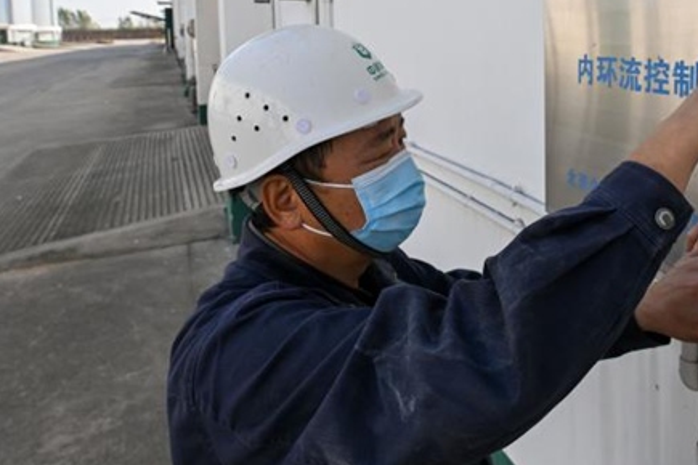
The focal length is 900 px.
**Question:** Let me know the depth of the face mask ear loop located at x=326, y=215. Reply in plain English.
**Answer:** 1.133 meters from the camera.

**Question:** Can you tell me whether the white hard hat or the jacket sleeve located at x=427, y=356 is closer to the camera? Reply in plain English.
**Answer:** The nearer one is the jacket sleeve.

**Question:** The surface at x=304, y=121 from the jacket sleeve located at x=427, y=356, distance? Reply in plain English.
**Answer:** approx 0.426 meters

